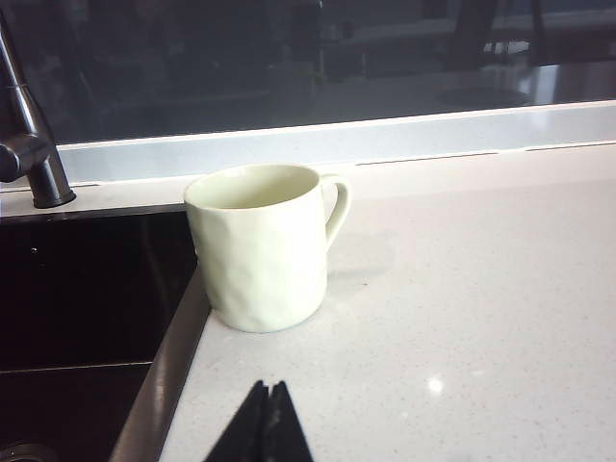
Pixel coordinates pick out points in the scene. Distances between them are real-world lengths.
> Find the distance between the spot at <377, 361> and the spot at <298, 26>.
Approximately 44.4cm.
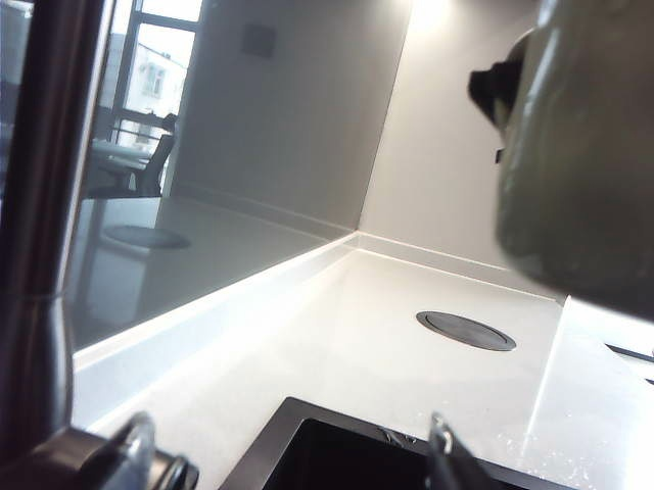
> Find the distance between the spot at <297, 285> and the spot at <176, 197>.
Approximately 42.7cm.
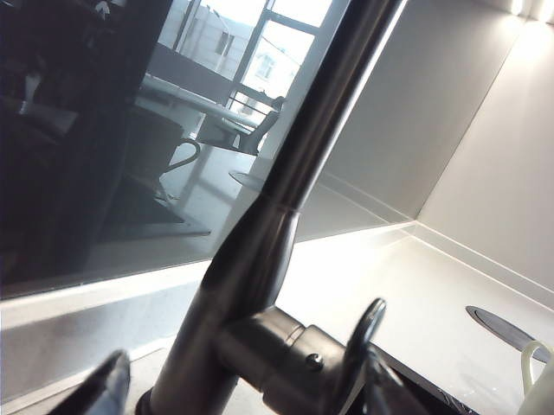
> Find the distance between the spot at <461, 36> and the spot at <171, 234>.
Approximately 65.6cm.
